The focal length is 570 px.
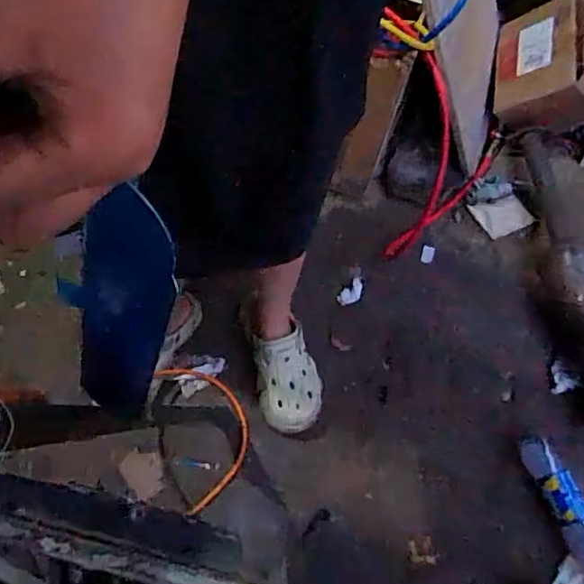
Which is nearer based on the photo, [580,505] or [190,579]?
[190,579]

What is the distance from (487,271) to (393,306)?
0.224 meters

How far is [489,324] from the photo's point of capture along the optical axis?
47.25 inches

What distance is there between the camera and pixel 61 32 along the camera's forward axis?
0.460ft

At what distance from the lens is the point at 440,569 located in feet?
3.219

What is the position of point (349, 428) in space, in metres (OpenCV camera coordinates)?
(0.103, 0.246, 1.076)

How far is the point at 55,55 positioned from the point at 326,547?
3.178 feet

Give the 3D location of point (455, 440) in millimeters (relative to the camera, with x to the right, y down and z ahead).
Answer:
(294, 266, 1085)

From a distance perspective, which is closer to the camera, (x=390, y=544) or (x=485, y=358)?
(x=390, y=544)

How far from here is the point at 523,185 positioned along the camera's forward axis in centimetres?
133.8

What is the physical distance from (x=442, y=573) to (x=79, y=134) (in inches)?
39.68

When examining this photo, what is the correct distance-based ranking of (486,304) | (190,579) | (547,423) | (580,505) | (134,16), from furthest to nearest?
(486,304)
(547,423)
(580,505)
(190,579)
(134,16)

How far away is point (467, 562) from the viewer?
0.987 metres

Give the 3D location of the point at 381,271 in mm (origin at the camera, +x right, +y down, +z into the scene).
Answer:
(187, -46, 1222)

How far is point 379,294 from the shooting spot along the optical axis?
3.940 ft

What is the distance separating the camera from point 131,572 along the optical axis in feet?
0.835

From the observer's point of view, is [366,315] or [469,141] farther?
[469,141]

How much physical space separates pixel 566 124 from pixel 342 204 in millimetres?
611

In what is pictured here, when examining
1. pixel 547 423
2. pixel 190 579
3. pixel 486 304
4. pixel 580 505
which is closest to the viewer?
pixel 190 579

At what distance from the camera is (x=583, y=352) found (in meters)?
1.128

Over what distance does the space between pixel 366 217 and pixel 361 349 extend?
29.2 cm

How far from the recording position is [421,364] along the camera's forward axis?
45.54 inches

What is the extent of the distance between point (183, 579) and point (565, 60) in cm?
135.1
